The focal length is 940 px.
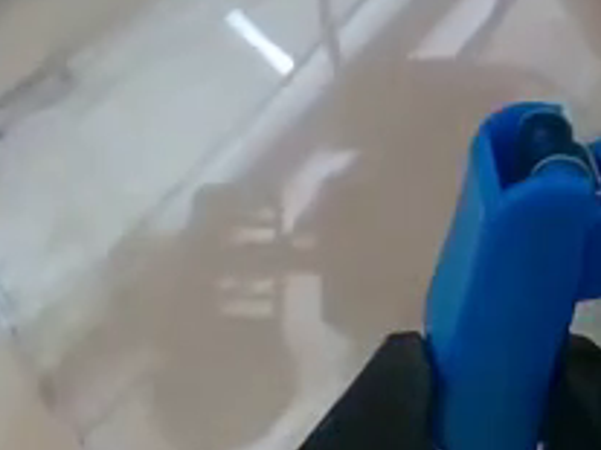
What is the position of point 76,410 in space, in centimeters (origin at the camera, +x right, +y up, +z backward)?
(-4.7, -4.0, -20.8)

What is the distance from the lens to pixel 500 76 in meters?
0.190

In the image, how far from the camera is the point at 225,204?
7.87 inches

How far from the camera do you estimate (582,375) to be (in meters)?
0.091

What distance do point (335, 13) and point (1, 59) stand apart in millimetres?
70

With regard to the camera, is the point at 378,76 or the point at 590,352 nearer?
the point at 590,352

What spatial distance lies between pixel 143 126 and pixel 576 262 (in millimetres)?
132

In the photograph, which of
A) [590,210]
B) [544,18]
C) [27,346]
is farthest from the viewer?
[27,346]

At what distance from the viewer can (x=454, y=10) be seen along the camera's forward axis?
0.190 metres

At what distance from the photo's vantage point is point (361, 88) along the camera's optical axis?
194 mm

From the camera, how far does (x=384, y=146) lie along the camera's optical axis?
7.65 inches

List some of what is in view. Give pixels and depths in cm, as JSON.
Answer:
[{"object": "small blue block", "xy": [518, 285], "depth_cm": 8.5}]

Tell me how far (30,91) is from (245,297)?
62 millimetres

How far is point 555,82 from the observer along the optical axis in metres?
0.189

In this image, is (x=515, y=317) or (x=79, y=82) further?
(x=79, y=82)

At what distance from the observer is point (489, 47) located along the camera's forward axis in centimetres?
19.0

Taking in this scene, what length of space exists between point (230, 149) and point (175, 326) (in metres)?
0.039

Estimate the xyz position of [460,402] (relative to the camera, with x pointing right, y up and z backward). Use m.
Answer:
(0.016, -0.017, -0.091)
